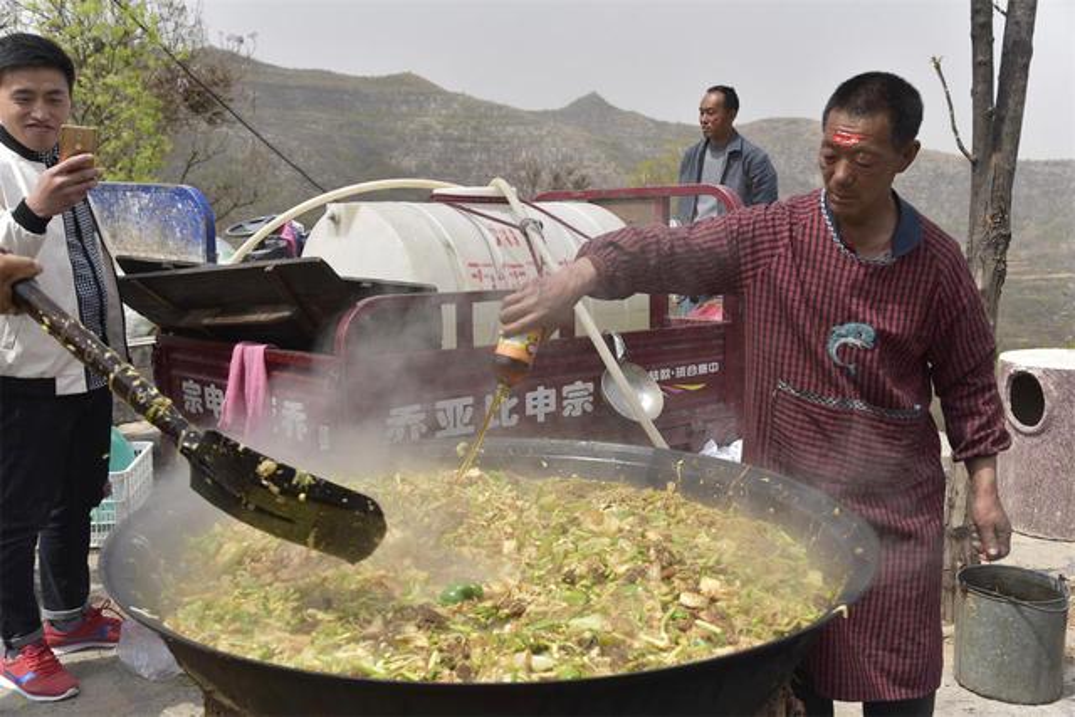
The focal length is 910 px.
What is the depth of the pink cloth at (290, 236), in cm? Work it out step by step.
Endpoints: (291, 219), (291, 257)
True size: about 26.4 cm
Apparent size = 257 - 219 = 38 px
Distance from the camera = focal length * true size / apparent size = 910 * 26.4 / 38 = 632.2 cm
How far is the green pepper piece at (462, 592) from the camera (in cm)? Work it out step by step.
Endpoints: (440, 597), (483, 590)
True size: about 10.6 cm
Apparent size = sqrt((483 - 440)^2 + (597 - 590)^2) = 44 px
Distance from the camera = focal length * true size / apparent size = 910 * 10.6 / 44 = 219.2 cm
